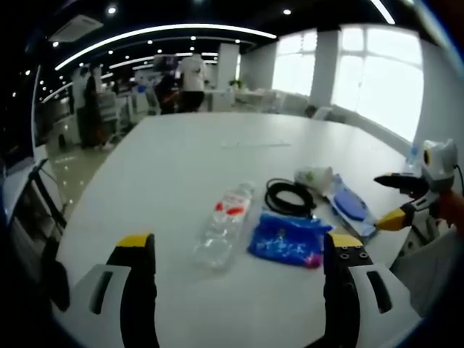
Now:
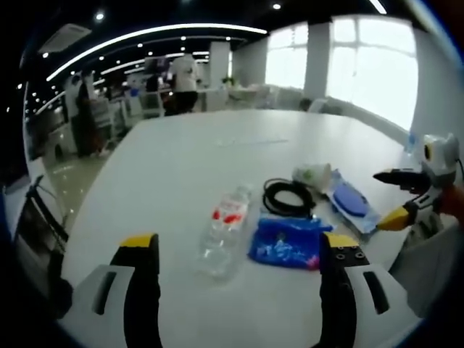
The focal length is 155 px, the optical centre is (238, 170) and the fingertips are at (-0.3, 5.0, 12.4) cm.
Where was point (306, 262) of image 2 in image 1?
[304, 260]
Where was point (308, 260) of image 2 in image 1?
[306, 258]
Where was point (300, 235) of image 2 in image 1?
[300, 232]
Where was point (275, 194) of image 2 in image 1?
[277, 193]
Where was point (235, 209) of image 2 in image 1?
[238, 203]
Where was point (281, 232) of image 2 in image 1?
[282, 228]
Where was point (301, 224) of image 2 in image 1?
[302, 222]
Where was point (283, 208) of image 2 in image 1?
[284, 207]
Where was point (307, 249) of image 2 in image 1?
[306, 246]
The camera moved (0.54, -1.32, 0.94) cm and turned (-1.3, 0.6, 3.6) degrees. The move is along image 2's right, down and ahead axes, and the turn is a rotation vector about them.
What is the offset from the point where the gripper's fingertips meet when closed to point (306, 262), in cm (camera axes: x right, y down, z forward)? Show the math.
Match in image 1: (304, 260)
Lens distortion: too large to triangulate
Depth by eye: about 18.5 cm
Right of the camera: about 10.2 cm
Down from the camera: about 13.9 cm
Offset = (right, down, depth) - fingertips = (10.2, 13.9, 18.5) - (-0.3, 5.0, 12.4) = (10.5, 8.9, 6.1) cm
Would the fingertips close on that exact spot? no
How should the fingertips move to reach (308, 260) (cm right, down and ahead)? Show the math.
Match in image 1: (306, 258)
Lens distortion: too large to triangulate
Depth by eye: about 18.7 cm
Right of the camera: about 10.6 cm
Down from the camera: about 13.7 cm
Offset = (right, down, depth) - fingertips = (10.6, 13.7, 18.7) - (-0.3, 5.0, 12.4) = (10.9, 8.7, 6.3) cm
Would the fingertips close on that exact spot? no
